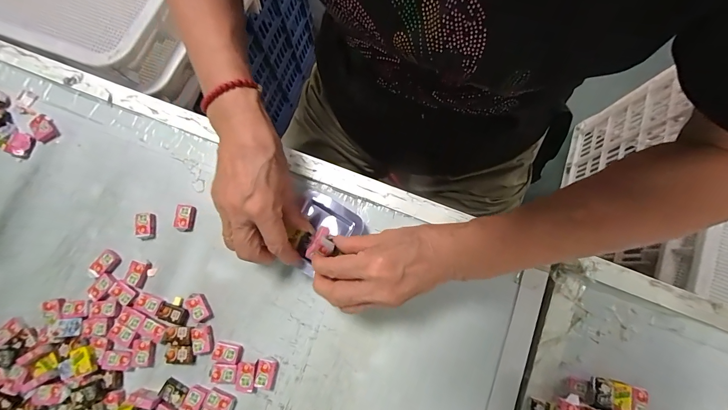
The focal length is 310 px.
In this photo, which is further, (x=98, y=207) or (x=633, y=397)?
(x=98, y=207)

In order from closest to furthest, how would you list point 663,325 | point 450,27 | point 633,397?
point 450,27
point 633,397
point 663,325

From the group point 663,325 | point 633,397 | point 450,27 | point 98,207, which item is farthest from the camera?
point 98,207

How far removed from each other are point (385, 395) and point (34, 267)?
40.5cm

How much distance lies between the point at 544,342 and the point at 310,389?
0.788ft

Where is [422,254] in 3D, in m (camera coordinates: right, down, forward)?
(0.046, 0.039, 0.242)

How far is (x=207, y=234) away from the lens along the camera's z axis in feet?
1.111

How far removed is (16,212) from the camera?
0.350 metres

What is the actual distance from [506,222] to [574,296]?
0.511 ft

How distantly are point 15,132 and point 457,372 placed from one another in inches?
22.63

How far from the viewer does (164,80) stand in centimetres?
50.7

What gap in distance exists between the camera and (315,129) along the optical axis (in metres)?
0.475

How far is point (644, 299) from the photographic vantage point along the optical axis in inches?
12.67

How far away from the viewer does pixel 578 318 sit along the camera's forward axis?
0.317 meters

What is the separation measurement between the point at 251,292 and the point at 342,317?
0.322 ft

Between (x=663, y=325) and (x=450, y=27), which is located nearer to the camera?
(x=450, y=27)

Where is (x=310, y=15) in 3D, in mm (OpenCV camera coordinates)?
(-177, -626, 1024)

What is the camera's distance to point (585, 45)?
11.13 inches

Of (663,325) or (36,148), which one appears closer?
(663,325)

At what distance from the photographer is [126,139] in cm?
36.3

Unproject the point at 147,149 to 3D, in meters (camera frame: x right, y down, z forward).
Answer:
(-0.253, -0.065, 0.362)

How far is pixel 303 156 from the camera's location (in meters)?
0.353

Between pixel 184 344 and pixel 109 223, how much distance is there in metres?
0.162
